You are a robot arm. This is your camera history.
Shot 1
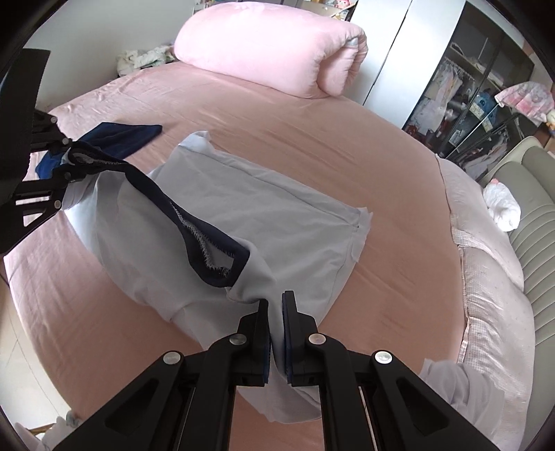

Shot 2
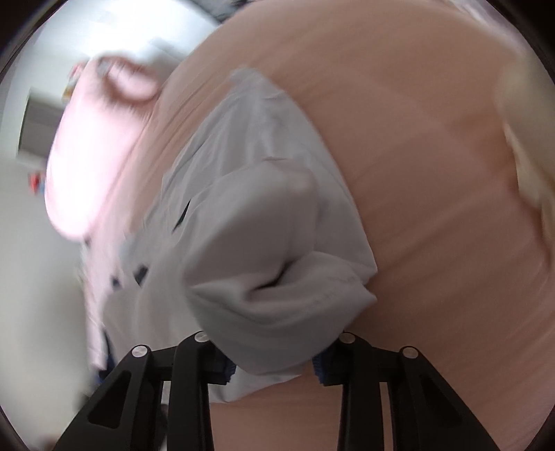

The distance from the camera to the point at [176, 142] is 11.5 inches.
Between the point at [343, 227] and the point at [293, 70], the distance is 7.2 inches.
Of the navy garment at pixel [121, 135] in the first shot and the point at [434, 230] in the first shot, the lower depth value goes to the navy garment at pixel [121, 135] in the first shot.
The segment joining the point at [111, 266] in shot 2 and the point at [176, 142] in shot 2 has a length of 13.8 inches.
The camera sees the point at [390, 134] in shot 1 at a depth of 28.8 inches.
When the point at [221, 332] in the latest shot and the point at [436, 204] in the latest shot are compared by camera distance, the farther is the point at [436, 204] in the latest shot.
